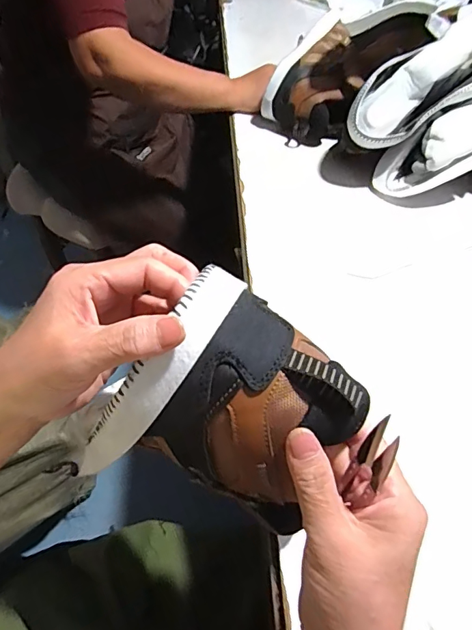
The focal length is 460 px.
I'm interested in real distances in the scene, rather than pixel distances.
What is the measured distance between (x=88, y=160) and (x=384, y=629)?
3.343ft

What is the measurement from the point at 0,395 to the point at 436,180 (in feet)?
2.119

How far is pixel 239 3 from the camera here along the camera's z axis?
1177 millimetres

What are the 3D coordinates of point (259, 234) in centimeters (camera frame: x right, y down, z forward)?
(3.1, -11.1, 63.6)

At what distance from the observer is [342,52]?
778 mm

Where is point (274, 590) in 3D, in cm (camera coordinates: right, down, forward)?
(3.0, 22.0, 36.6)

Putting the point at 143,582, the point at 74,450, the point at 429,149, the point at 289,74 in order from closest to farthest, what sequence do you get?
the point at 143,582
the point at 429,149
the point at 289,74
the point at 74,450

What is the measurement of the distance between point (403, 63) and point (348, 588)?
2.138ft

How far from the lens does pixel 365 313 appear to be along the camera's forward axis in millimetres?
567

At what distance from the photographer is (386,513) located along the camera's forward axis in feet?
0.748

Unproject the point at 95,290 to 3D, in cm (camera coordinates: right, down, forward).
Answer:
(-7.2, -1.3, 22.9)

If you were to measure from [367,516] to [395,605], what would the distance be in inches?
1.52

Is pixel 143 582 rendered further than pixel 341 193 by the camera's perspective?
No

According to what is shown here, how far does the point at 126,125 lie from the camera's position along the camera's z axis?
0.971 metres

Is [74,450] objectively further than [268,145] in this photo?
Yes

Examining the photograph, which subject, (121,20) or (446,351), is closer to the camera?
(446,351)

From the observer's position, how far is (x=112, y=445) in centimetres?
26.2

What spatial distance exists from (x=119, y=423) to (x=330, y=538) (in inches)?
4.70

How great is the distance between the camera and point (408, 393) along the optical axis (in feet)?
1.708

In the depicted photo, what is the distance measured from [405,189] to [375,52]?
8.75 inches

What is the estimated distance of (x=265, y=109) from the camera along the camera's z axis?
0.777m

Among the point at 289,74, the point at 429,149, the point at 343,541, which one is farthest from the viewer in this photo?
the point at 289,74

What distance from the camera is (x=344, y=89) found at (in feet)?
2.458
